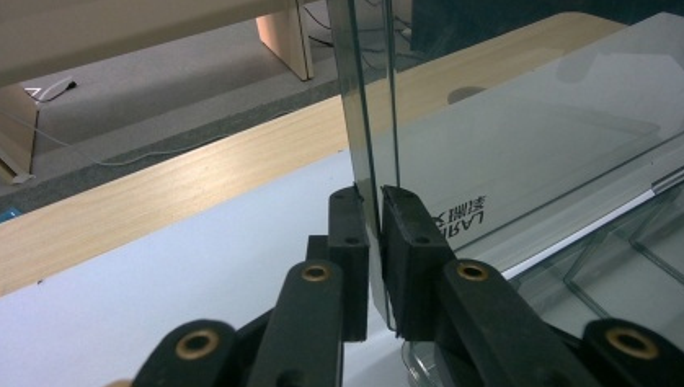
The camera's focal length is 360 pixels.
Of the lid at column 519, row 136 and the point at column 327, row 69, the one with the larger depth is the point at column 327, row 69.
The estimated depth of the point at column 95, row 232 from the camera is 25.3cm.
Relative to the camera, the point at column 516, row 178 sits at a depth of 17.6cm.
